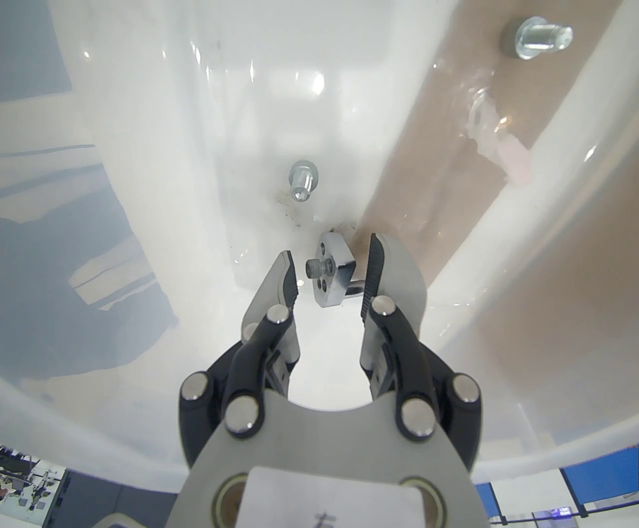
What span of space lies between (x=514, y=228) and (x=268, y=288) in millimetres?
141

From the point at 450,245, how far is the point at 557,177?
0.198ft

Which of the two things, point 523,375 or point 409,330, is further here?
point 523,375

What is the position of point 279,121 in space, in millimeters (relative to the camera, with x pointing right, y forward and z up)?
(-18, 94, 51)

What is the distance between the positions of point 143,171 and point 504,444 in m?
0.23

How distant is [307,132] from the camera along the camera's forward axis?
9.8 cm

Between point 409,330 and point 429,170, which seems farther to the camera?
point 429,170

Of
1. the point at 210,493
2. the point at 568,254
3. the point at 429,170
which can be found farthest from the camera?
the point at 568,254

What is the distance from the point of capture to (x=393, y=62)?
0.08m

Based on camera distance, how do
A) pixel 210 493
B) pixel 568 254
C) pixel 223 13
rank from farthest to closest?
pixel 568 254 → pixel 223 13 → pixel 210 493

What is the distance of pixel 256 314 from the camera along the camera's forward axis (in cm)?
9.0

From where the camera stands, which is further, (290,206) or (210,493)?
(290,206)

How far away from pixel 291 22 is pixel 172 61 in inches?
1.70

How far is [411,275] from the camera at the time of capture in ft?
0.33

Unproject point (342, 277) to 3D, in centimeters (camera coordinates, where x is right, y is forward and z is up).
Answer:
(0.9, 11.7, -1.2)

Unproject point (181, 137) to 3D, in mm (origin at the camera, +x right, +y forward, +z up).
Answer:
(-59, 95, 46)

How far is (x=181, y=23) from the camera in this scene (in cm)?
7.2

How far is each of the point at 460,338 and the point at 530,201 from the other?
0.405 ft

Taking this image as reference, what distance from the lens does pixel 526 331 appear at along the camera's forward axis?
0.15 meters

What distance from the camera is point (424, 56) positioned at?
0.08m

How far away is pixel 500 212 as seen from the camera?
12.9 cm

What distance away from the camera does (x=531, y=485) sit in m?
2.11
